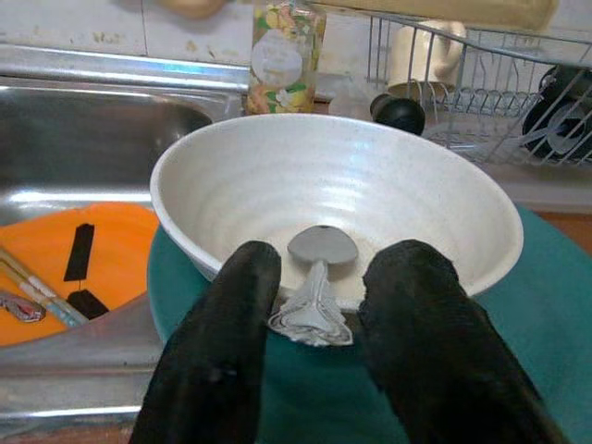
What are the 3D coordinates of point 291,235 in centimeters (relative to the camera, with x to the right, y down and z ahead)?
(-0.2, 1.0, 22.3)

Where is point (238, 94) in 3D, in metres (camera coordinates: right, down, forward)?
(-0.077, -0.169, 0.503)

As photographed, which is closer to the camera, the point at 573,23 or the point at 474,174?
the point at 474,174

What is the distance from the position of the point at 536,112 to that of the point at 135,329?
0.42m

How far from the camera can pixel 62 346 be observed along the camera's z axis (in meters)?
0.17

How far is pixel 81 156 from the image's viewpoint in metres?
0.49

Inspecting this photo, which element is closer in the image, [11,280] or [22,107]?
[11,280]

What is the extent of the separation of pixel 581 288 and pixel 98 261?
37.8 centimetres

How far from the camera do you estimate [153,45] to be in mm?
520

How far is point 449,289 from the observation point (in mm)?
73

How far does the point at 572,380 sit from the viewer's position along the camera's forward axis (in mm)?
152

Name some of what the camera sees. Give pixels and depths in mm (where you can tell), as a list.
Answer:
- white bowl [232, 185]: 214 mm
- spoon [316, 278]

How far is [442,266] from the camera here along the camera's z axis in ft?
0.28

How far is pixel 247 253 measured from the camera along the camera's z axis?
9.4 cm

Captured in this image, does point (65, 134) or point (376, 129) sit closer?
point (376, 129)

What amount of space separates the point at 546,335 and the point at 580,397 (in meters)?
0.04

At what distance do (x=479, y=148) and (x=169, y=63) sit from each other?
0.42 meters

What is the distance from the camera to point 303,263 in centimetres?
20.5
